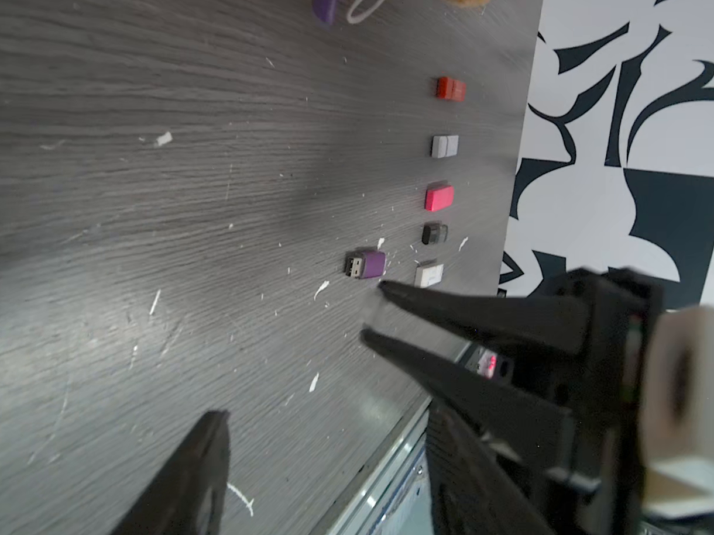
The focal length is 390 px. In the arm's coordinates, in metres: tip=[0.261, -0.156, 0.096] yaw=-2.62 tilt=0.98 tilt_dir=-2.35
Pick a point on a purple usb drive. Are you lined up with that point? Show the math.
Purple usb drive: pixel (365, 266)
Going straight down, the gripper lands at: (135, 331)
Error right in the image ≈ 0.158 m
Error up in the image ≈ -0.025 m, after correcting for the viewing angle (in raw pixels, the point is above the landing spot)
Image right, in the arm's axes = (cos(yaw), sin(yaw)) = (cos(-2.62), sin(-2.62)) = (-0.867, -0.498)
Image up, in the arm's axes = (-sin(yaw), cos(yaw)) = (0.498, -0.867)
Move = error right × image right + error up × image up = 0.158 × (-0.867, -0.498) + (-0.025) × (0.498, -0.867) = (-0.149, -0.057) m
Target = tip + move = (0.261, -0.156) + (-0.149, -0.057) = (0.112, -0.213) m
Length of the move = √((-0.149)² + (-0.057)²) = 0.160 m
Lined up (within 0.02 m)? 0.160 ≥ 0.02, so no
